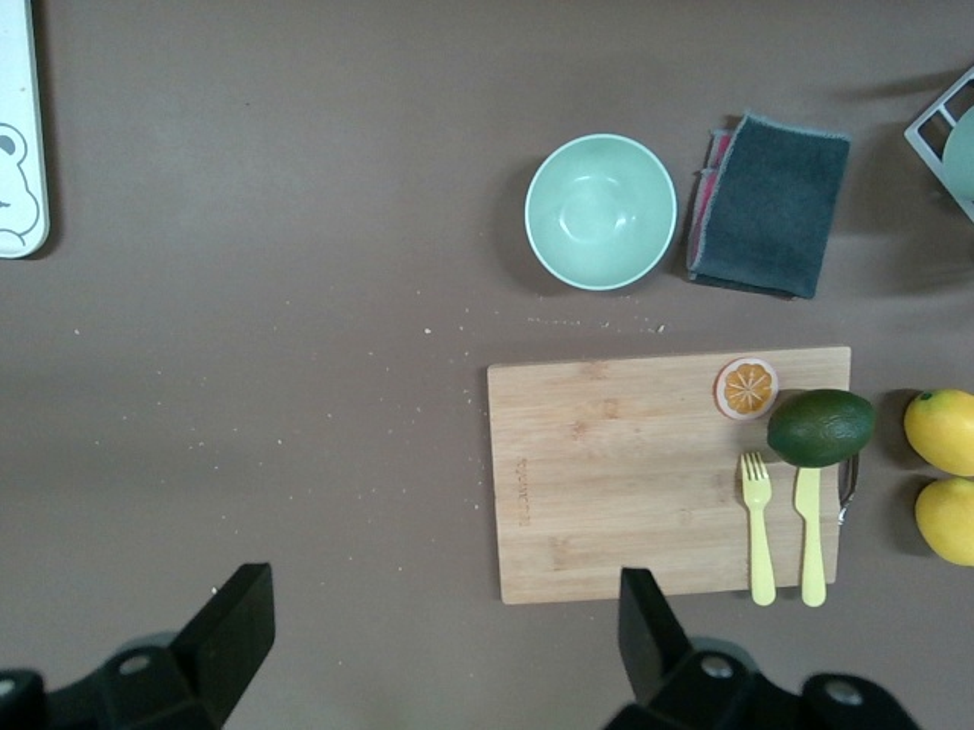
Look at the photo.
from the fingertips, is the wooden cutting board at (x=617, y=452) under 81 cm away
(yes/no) yes
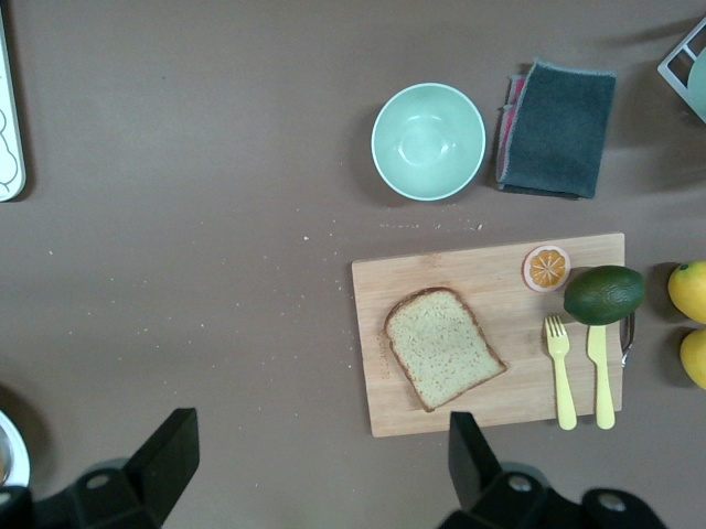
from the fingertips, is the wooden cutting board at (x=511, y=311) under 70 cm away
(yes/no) yes
